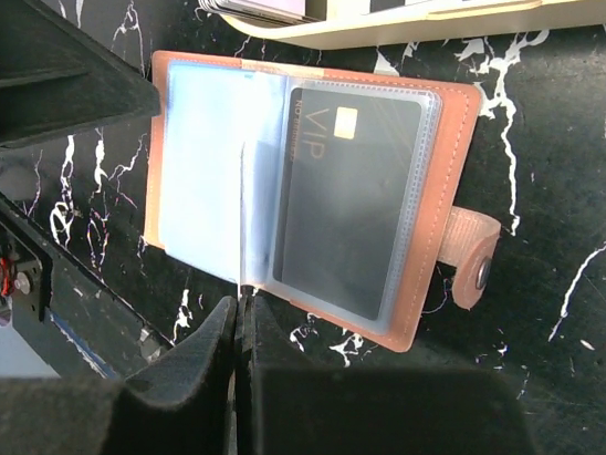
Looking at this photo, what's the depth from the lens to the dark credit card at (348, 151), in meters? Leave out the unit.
0.165
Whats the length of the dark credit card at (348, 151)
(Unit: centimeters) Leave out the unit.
8.5
